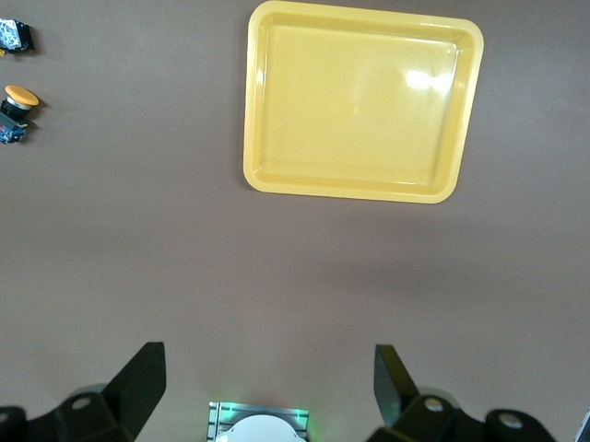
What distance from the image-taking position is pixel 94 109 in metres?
0.535

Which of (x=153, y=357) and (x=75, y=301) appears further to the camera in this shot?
(x=75, y=301)

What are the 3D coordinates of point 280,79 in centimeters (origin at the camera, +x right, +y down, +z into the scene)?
(-2.5, -21.4, 53.2)

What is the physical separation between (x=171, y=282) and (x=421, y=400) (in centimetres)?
57.3

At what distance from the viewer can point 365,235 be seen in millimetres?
603

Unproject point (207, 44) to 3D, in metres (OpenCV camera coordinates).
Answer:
(-0.130, -0.259, 0.515)

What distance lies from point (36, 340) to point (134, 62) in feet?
1.711

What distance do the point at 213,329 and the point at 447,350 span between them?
44.0 cm

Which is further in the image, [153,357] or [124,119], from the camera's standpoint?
[124,119]

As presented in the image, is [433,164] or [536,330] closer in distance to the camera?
[433,164]

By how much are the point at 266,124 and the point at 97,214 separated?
314mm

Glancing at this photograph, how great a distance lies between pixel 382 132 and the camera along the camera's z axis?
0.558 m

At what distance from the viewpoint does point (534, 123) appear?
0.560 m

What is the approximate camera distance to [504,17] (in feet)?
1.693

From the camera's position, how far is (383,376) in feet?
0.435

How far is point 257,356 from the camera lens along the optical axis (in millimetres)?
664

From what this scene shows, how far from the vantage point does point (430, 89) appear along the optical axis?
54.2 centimetres
